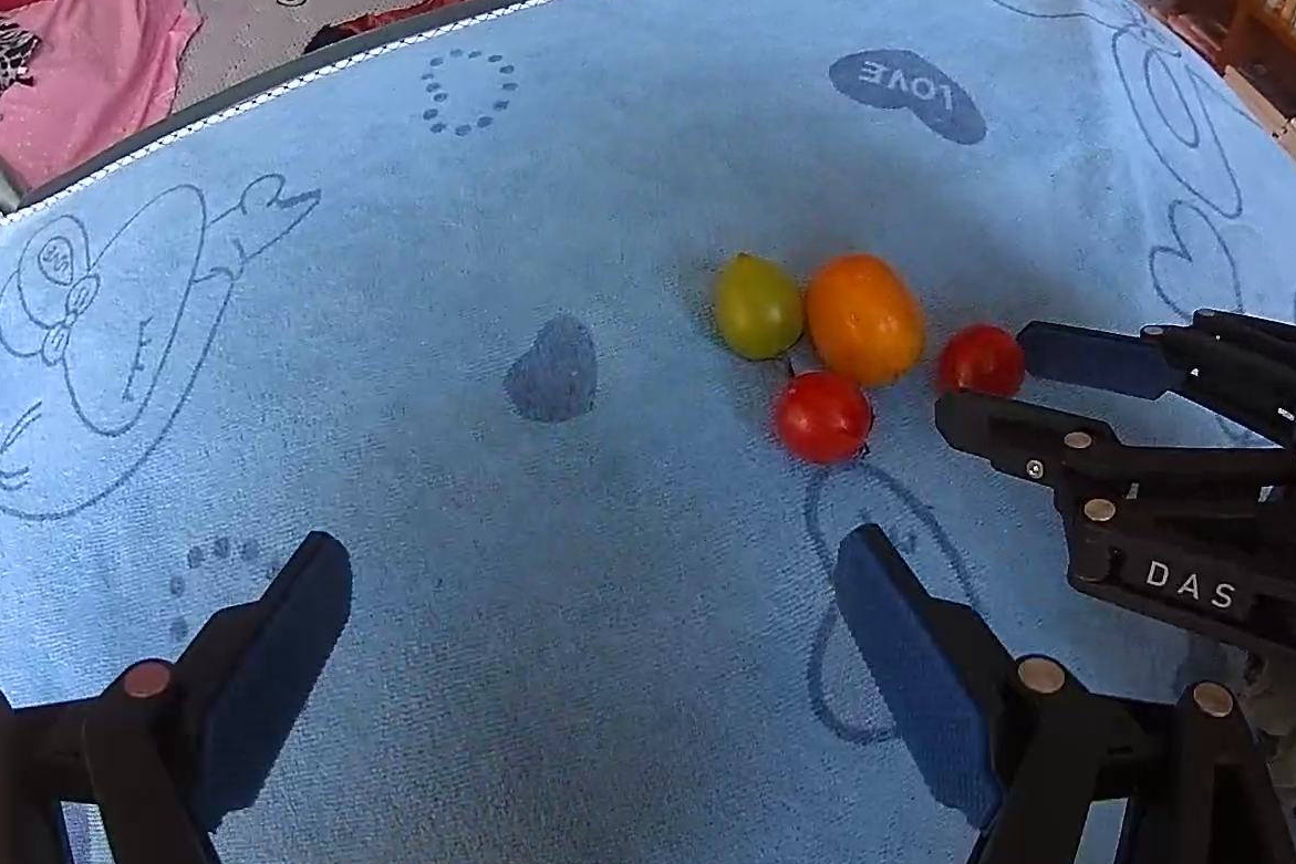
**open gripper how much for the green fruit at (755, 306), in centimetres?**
2.8 cm

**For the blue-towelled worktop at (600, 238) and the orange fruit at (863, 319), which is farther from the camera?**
The blue-towelled worktop

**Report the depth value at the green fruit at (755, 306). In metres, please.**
0.198 m

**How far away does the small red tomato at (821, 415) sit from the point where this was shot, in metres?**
0.181 m

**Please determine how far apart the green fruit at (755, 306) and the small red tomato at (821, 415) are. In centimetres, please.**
3.8 cm

